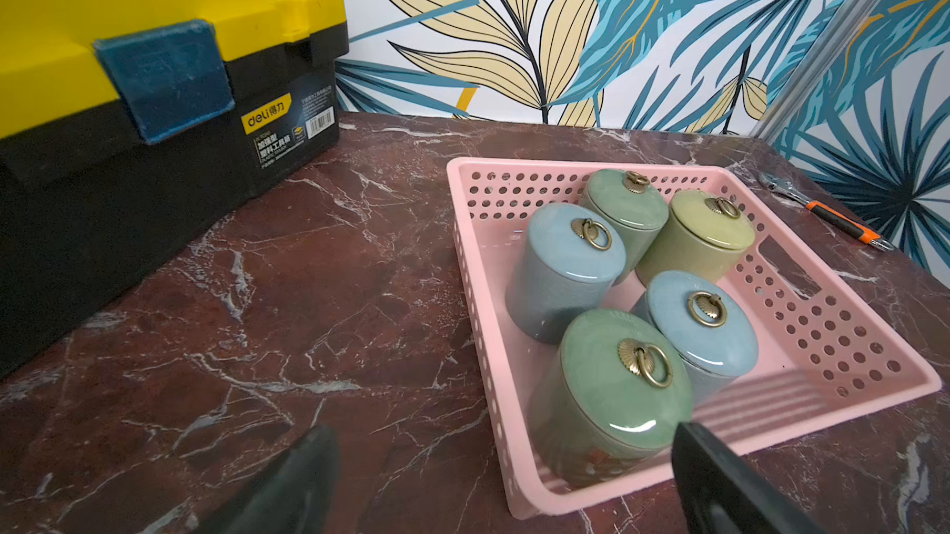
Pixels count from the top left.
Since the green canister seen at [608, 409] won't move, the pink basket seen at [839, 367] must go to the left in the image to meet it.
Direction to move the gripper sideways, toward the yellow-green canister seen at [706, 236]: right.
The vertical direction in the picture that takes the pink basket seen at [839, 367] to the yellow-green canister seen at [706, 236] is up.
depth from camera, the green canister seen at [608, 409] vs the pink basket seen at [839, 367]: closer
